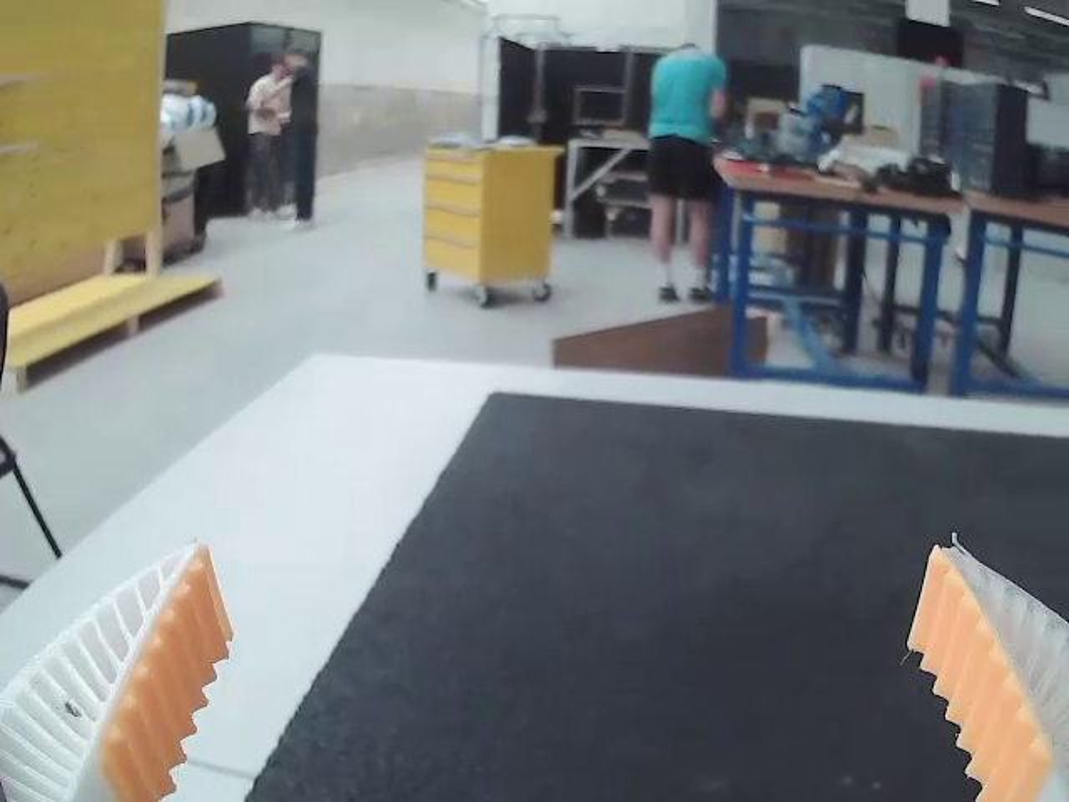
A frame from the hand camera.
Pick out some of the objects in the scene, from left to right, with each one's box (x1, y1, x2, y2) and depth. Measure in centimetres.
black chair: [0, 282, 62, 590]; 152.9 cm
yellow wooden structure: [0, 0, 215, 376]; 398.4 cm
cardboard box: [162, 127, 225, 175]; 601.9 cm
black cabinet: [165, 22, 322, 217]; 639.2 cm
black mat: [249, 396, 1069, 802]; 58.6 cm
yellow drawer cabinet: [423, 145, 561, 306]; 491.7 cm
cardboard box: [553, 306, 768, 378]; 325.0 cm
brown wooden board: [715, 159, 964, 216]; 295.5 cm
cardboard box: [844, 125, 900, 149]; 350.9 cm
black storage organizer: [920, 80, 1037, 199]; 289.5 cm
blue workbench: [949, 192, 1069, 399]; 298.8 cm
brown wooden board: [965, 192, 1069, 229]; 279.5 cm

